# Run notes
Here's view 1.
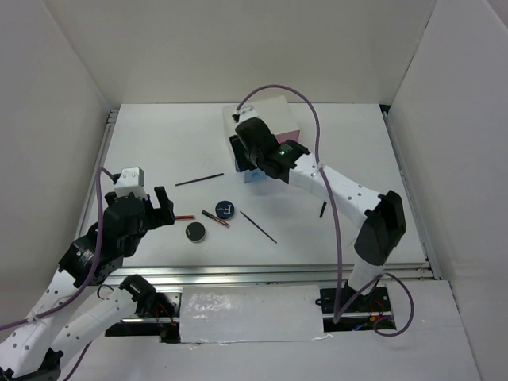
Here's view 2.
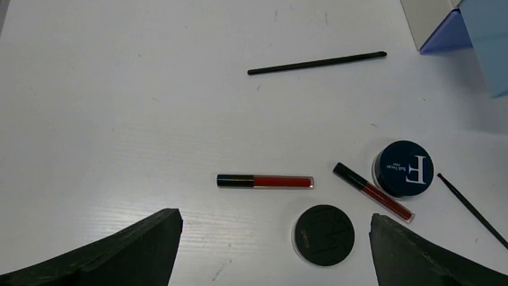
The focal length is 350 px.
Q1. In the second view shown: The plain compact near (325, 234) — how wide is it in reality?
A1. A gripper closing on the plain compact near (325, 234) needs an opening of about 6.2 centimeters.

